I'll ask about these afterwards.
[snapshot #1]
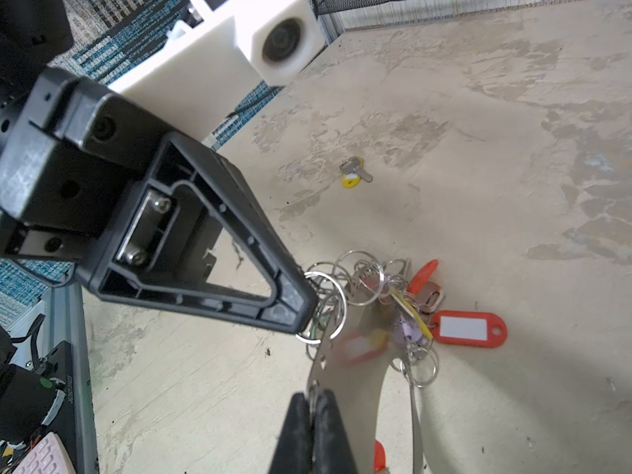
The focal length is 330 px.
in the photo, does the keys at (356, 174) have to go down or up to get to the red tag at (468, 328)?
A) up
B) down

B) down

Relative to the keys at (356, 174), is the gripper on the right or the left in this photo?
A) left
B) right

A) left

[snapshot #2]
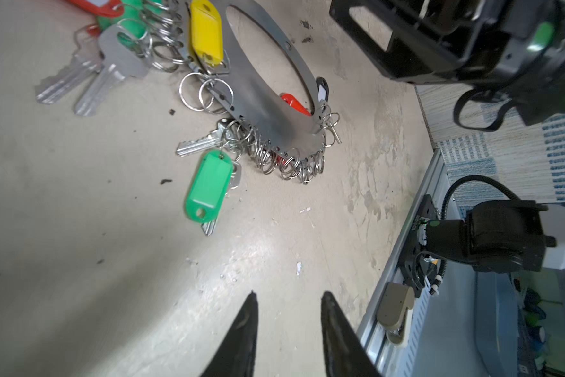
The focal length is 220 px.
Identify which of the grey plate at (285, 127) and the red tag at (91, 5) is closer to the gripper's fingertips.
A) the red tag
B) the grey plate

B) the grey plate

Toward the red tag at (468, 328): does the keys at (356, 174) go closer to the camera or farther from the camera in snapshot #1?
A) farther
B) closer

B) closer

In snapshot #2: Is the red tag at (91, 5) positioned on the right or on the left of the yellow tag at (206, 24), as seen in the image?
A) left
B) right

A) left

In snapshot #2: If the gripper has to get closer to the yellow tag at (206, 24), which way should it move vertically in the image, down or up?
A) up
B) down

A) up

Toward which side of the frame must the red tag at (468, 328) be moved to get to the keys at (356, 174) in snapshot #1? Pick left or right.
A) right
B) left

B) left

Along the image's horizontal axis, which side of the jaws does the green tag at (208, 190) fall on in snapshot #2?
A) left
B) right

A) left

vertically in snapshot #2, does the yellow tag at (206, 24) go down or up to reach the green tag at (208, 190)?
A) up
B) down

B) down

